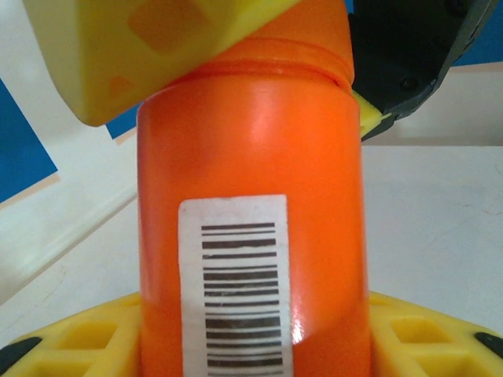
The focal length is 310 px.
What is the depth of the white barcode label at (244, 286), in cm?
5.5
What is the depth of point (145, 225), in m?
0.059
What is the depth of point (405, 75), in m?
0.109
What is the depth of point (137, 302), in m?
0.076
